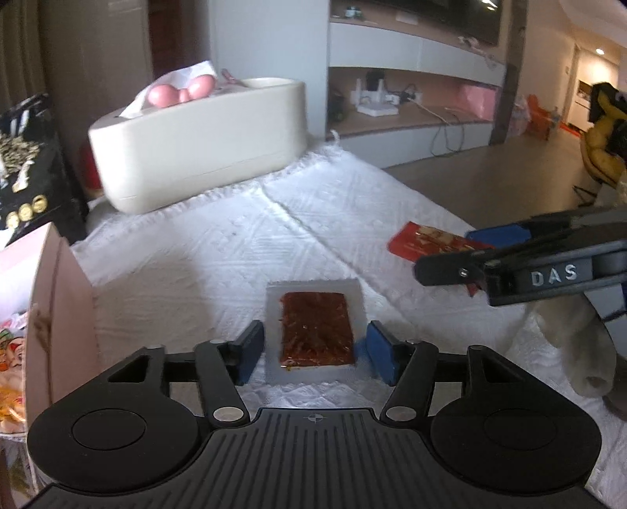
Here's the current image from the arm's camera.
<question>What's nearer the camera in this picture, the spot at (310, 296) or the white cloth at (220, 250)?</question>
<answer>The spot at (310, 296) is closer.</answer>
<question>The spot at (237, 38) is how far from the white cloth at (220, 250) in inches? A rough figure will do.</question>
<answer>Roughly 35 inches in a straight line.</answer>
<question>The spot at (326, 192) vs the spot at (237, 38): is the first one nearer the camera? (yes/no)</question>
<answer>yes</answer>
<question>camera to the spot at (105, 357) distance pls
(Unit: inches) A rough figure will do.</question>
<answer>The depth is 5 inches.</answer>
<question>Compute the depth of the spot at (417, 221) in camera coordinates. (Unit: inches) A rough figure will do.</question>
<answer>It's 10 inches away.</answer>
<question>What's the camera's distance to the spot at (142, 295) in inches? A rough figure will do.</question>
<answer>The depth is 7 inches.</answer>
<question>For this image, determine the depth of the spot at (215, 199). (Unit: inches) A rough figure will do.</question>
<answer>Maybe 10 inches.</answer>
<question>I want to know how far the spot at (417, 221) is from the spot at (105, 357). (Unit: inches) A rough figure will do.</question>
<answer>Around 10 inches, point to point.</answer>
